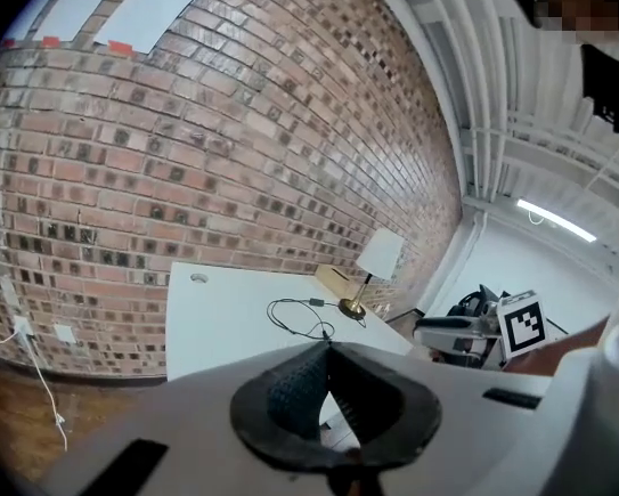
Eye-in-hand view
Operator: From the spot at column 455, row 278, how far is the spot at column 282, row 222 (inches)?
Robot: 136.7
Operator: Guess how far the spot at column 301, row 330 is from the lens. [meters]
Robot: 0.481
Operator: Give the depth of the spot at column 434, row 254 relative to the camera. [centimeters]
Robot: 241.2
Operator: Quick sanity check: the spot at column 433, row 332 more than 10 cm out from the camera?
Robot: Yes.
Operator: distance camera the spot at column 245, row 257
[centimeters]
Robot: 68.6
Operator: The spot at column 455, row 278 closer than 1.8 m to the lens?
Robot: No.
